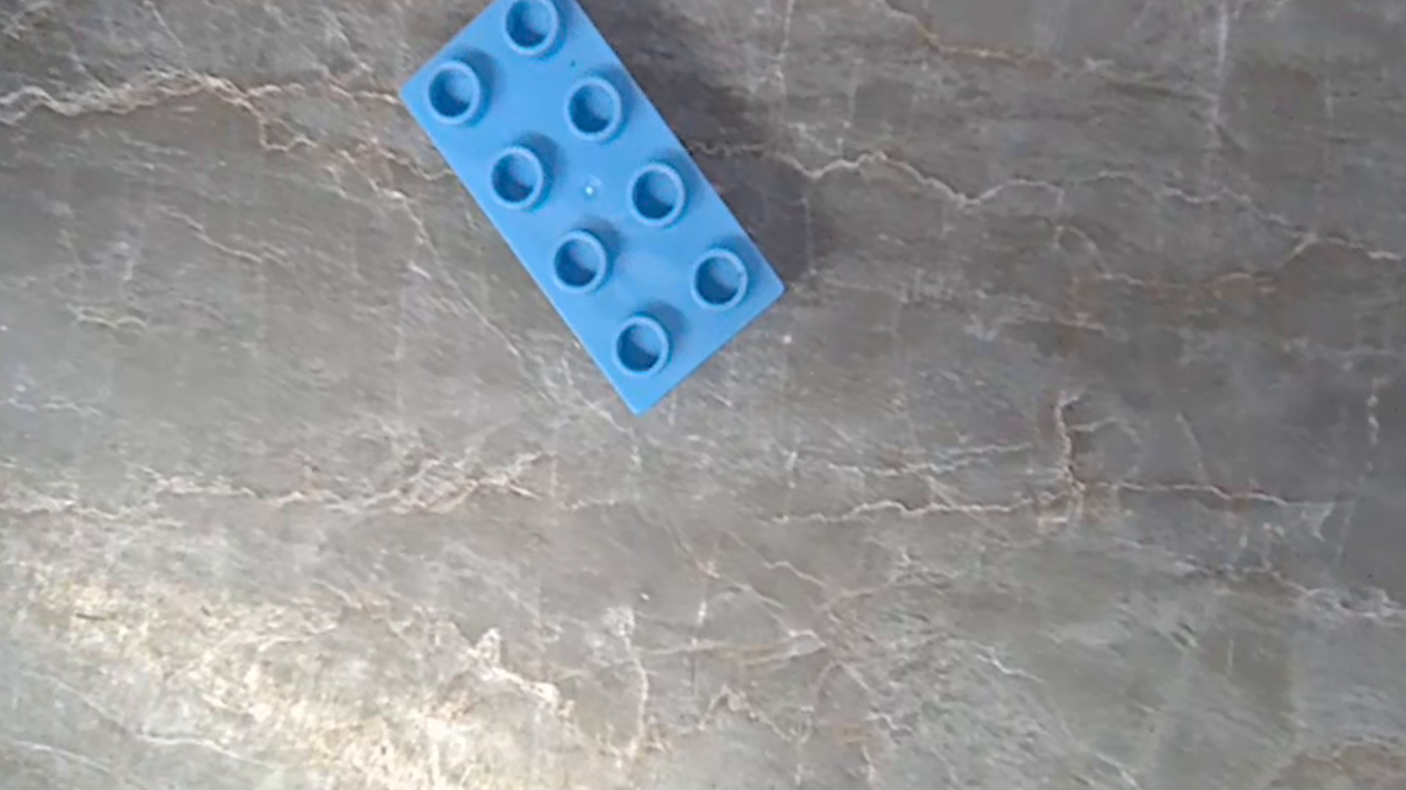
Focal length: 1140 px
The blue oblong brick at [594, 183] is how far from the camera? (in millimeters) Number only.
184
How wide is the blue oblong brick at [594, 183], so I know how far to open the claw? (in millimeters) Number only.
31
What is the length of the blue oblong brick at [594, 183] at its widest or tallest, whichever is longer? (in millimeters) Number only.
64
